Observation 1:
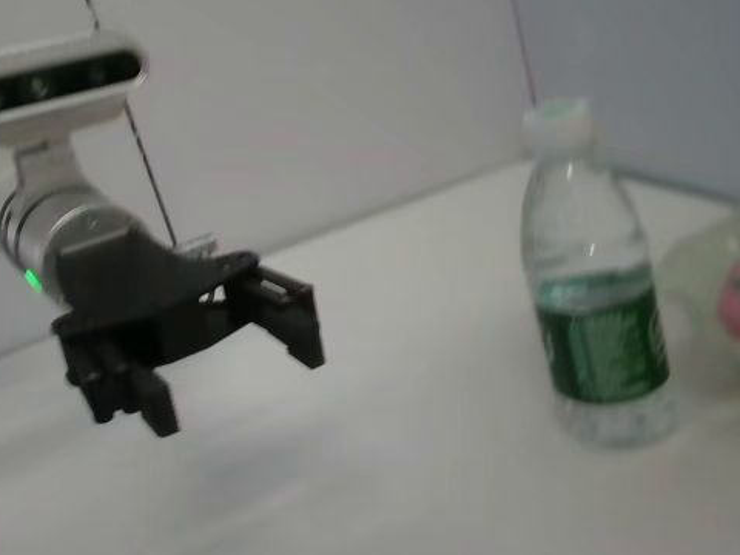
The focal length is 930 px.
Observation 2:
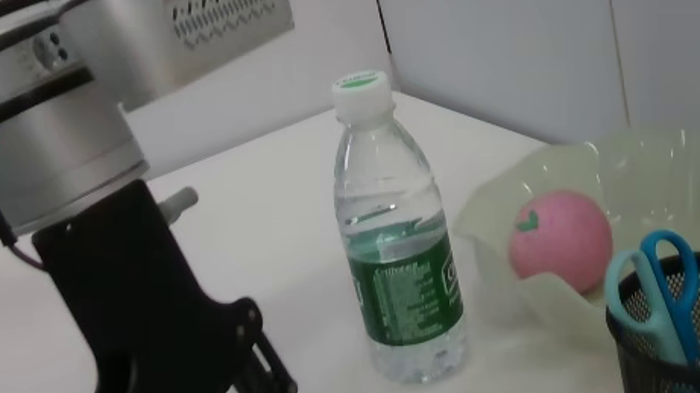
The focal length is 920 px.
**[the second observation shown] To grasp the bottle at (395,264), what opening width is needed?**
I'd put it at 58 millimetres.

